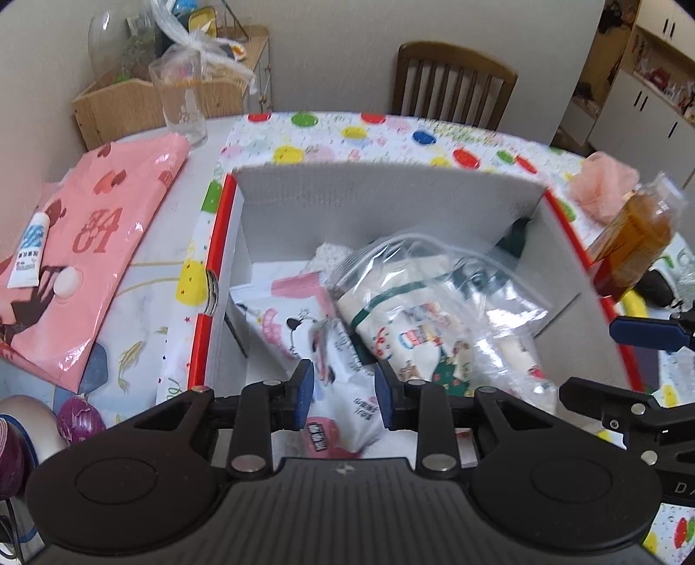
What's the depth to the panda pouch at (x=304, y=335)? Approximately 18.9 centimetres.
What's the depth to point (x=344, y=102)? Approximately 104.4 centimetres.
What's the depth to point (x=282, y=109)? Approximately 104.0 centimetres.
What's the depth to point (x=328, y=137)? Approximately 43.3 centimetres.
